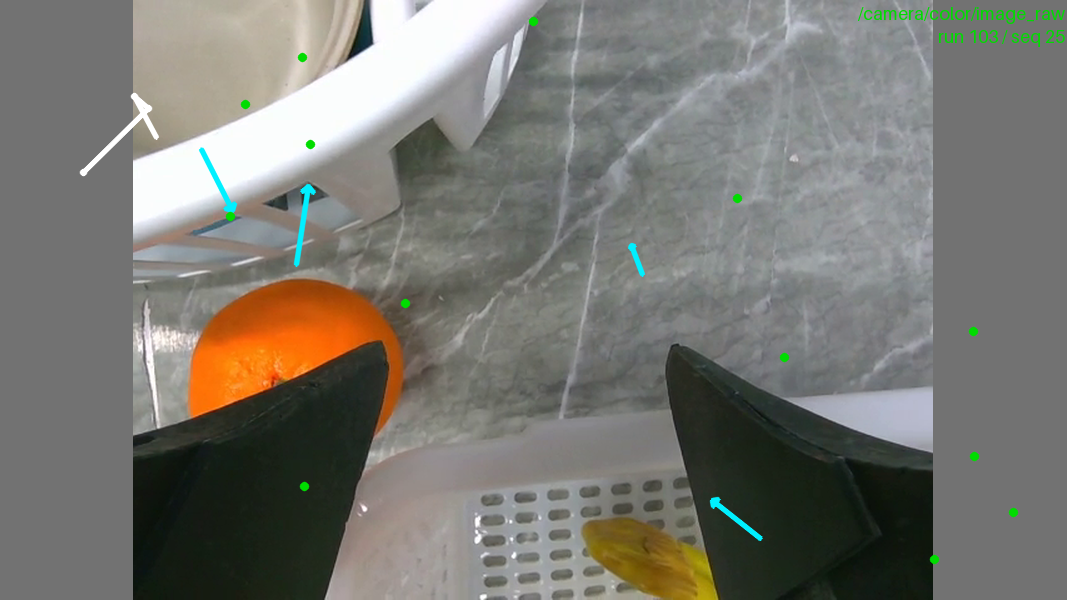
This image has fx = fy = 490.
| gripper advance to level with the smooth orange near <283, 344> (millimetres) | 14 |
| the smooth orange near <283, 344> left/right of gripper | left |
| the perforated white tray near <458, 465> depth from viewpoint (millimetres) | 147 |
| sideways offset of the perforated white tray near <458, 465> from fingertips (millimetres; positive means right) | -20 |
